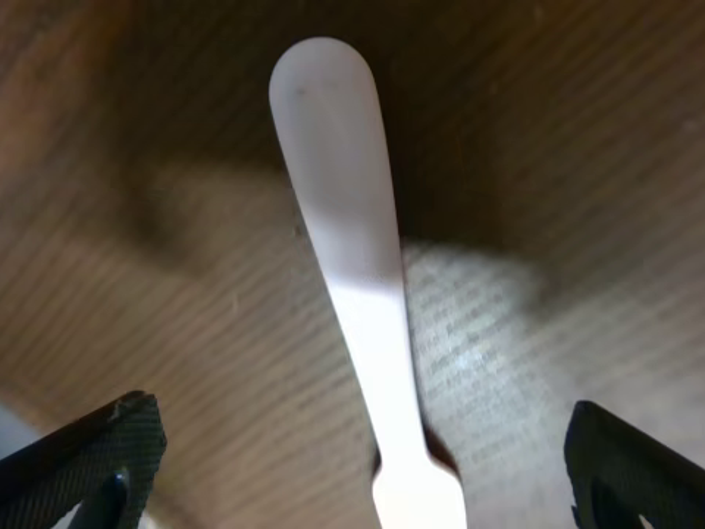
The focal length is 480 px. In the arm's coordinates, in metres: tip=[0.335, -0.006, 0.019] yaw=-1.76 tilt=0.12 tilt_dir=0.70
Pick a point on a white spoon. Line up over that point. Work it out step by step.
White spoon: at (323, 94)
Spot straight below the gripper: (367, 366)
Error right in the image ≈ -0.010 m
Error up in the image ≈ 0.063 m
Image right, in the arm's axes = (cos(yaw), sin(yaw)) = (cos(-1.76), sin(-1.76)) = (-0.188, -0.982)
Image up, in the arm's axes = (-sin(yaw), cos(yaw)) = (0.982, -0.188)
Move = error right × image right + error up × image up = -0.010 × (-0.188, -0.982) + 0.063 × (0.982, -0.188) = (0.064, -0.002) m
Goal = tip + move = (0.335, -0.006) + (0.064, -0.002) = (0.399, -0.008) m
Distance to move = √(0.064² + (-0.002)²) = 0.064 m
Lined up before the move (within 0.02 m)? 0.064 ≥ 0.02, so no
